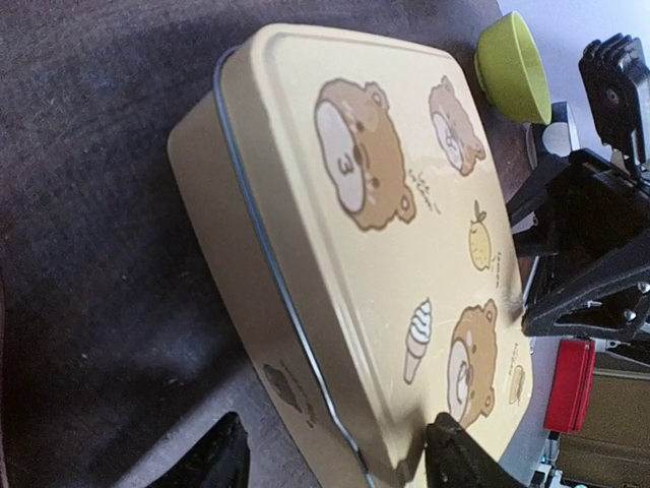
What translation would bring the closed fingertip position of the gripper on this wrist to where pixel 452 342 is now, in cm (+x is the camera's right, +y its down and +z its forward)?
(3.8, -2.4, 1.2)

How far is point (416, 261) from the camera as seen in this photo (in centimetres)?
9.2

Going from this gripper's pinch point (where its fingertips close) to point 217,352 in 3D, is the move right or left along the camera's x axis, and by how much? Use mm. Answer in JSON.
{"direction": "left", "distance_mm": 41}

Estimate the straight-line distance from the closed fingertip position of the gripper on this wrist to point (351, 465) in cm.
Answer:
1.8

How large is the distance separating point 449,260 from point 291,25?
0.266ft

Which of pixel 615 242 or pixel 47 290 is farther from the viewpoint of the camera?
pixel 615 242

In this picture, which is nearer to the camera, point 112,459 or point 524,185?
point 112,459

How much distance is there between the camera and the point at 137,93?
0.291ft

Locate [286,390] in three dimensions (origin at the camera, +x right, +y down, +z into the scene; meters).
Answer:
(-0.015, 0.045, 0.106)

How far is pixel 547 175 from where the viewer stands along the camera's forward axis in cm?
16.5

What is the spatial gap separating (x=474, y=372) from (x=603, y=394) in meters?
2.988

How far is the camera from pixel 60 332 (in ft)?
0.245

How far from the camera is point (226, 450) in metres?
0.075

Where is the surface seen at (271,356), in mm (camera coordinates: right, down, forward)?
(-19, 32, 102)

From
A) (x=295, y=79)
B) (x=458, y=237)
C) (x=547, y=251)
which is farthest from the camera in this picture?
(x=547, y=251)

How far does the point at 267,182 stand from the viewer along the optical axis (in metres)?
0.068

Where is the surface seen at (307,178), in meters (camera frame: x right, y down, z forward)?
(-0.005, -0.015, 0.066)

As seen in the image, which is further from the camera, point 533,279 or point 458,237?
point 533,279

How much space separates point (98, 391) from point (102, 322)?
0.072 ft

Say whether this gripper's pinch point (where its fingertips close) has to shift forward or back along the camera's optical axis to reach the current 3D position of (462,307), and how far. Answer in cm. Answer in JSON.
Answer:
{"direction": "forward", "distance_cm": 1.7}

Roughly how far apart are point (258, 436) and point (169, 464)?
0.038m

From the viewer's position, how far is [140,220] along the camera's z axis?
0.093 meters

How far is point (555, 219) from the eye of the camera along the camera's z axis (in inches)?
7.00

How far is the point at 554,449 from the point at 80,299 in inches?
35.63

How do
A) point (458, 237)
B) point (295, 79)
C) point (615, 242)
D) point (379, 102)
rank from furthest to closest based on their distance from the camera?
point (615, 242) > point (458, 237) > point (379, 102) > point (295, 79)

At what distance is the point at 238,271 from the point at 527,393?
173 millimetres

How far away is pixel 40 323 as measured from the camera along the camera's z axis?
0.071 meters
